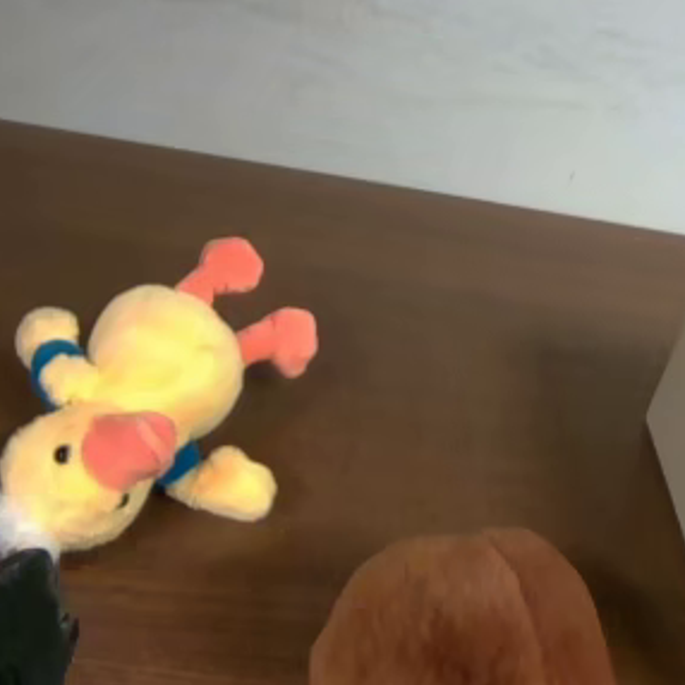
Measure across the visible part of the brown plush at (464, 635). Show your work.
True size ~ 7.9 cm
Edge pixels: (319, 635), (602, 635)
Size in the image = 602 - 319 = 283 px
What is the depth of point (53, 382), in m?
0.288
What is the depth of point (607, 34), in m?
0.569
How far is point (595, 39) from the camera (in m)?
0.571
